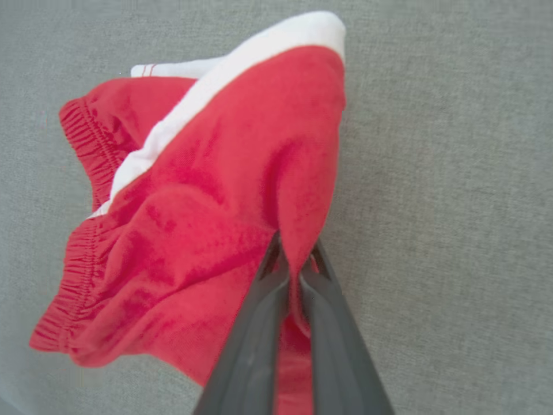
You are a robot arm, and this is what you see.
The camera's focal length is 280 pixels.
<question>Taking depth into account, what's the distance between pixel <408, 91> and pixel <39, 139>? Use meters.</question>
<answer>approx 0.250 m</answer>
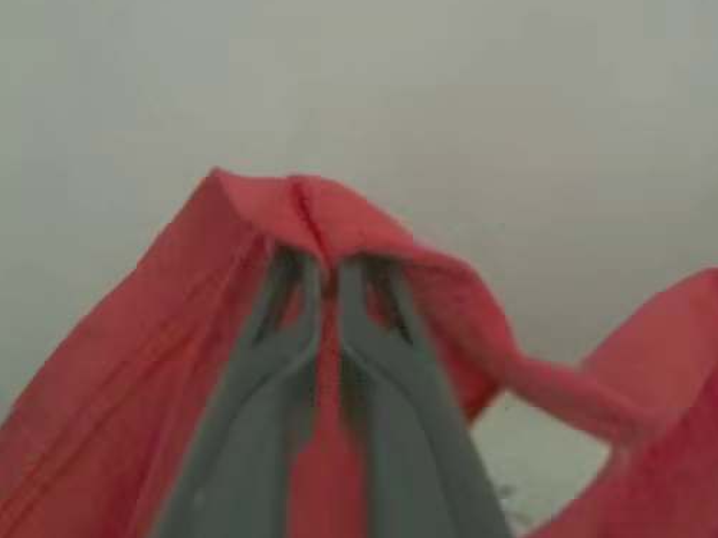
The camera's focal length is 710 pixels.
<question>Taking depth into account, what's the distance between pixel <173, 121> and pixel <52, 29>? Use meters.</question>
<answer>approx 0.065 m</answer>
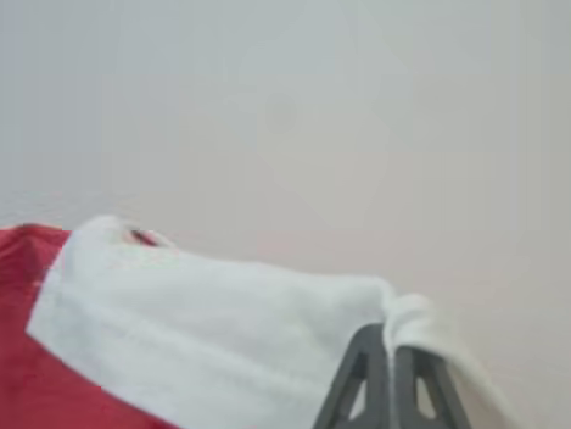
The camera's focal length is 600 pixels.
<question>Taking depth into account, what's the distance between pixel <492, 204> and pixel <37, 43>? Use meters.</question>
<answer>approx 0.245 m</answer>
